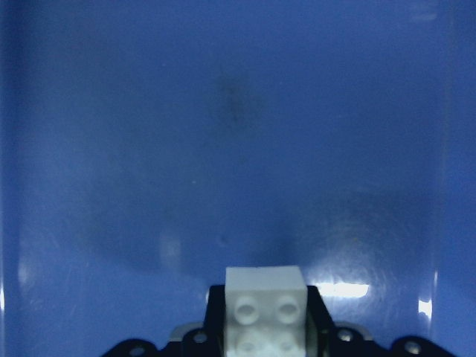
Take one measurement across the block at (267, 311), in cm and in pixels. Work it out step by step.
True size ≈ 3.1 cm
Edges: (226, 311), (305, 311)
Apparent size = 305 - 226 = 79 px
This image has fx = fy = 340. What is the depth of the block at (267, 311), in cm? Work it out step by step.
Distance from the camera = focal length * true size / apparent size = 340 * 3.1 / 79 = 13.3 cm
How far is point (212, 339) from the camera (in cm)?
11.2
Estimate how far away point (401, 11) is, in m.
0.172
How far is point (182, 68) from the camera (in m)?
0.170
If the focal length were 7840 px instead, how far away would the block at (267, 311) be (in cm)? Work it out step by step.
Distance from the camera = focal length * true size / apparent size = 7840 * 3.1 / 79 = 307.6 cm
